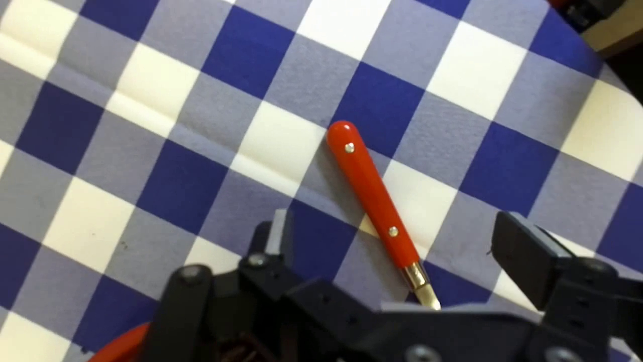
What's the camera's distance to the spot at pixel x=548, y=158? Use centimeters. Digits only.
20.3

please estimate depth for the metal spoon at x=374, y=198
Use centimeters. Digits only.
19.9

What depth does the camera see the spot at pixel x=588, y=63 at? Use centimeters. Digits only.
20.2

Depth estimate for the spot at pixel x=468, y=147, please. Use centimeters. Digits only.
20.5

